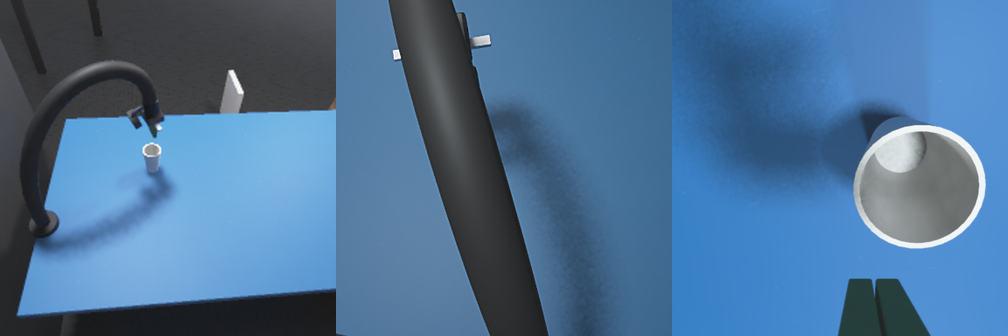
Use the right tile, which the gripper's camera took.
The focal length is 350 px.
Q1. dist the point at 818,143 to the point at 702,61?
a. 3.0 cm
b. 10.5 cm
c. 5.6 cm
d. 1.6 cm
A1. b

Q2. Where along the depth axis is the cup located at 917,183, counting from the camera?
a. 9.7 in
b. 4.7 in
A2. a

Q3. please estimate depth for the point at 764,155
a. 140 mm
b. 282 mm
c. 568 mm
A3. b

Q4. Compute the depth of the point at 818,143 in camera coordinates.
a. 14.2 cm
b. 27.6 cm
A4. b

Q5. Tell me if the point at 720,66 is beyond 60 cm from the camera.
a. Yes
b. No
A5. b

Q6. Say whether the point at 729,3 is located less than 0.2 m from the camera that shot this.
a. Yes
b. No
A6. b

